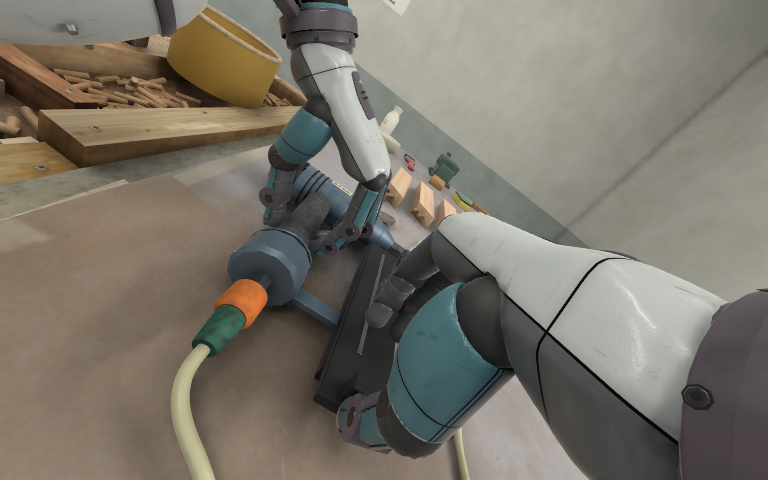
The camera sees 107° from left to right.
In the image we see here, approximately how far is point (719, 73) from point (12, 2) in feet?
11.28

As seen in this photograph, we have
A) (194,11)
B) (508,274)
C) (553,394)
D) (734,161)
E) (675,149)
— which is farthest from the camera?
(675,149)

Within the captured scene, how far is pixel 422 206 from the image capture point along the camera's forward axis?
70.2cm

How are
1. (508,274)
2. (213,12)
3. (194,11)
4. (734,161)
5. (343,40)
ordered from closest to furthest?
(508,274) < (194,11) < (343,40) < (213,12) < (734,161)

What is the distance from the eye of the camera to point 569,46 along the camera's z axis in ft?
6.93

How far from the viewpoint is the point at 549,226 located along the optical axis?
106.17 inches

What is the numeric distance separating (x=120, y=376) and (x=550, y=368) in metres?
0.22

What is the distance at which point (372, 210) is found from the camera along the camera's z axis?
30.5 cm

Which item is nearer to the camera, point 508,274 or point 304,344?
point 508,274

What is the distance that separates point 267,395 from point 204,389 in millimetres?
40

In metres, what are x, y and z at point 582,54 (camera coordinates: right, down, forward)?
(1.471, -1.375, 2.123)

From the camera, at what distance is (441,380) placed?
94mm

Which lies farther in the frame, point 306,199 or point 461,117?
point 461,117

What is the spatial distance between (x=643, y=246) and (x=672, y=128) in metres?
1.10

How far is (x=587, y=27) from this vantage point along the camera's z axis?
2.05m

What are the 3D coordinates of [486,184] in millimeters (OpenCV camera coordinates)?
(929, -503, 2597)

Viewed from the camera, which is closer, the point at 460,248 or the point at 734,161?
the point at 460,248

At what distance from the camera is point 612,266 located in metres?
0.07

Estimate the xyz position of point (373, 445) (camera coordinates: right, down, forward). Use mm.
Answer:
(-5, 99, 138)

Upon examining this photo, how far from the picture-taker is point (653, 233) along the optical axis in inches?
76.27

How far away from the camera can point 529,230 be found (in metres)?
2.73

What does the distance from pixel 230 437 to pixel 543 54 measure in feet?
9.19

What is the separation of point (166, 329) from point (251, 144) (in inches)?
18.10
